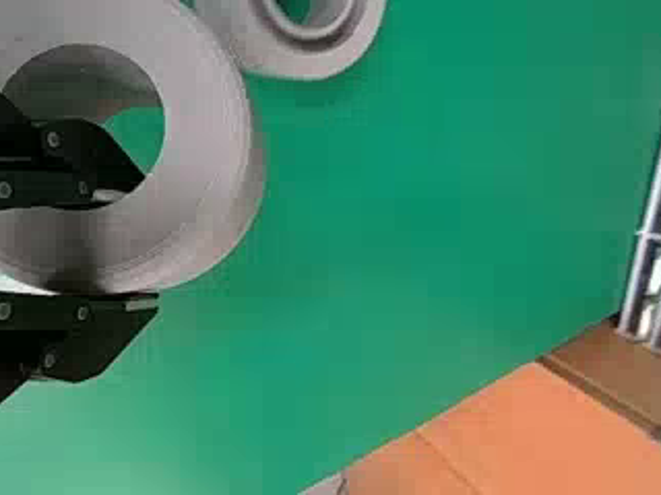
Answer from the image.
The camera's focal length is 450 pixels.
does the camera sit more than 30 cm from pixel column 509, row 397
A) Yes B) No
A) Yes
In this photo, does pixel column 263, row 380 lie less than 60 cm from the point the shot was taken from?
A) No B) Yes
B) Yes
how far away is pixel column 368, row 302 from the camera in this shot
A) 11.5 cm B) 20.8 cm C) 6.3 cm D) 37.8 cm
D) 37.8 cm
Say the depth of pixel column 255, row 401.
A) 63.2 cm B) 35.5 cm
B) 35.5 cm
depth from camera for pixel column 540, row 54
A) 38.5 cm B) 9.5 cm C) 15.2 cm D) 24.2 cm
A) 38.5 cm
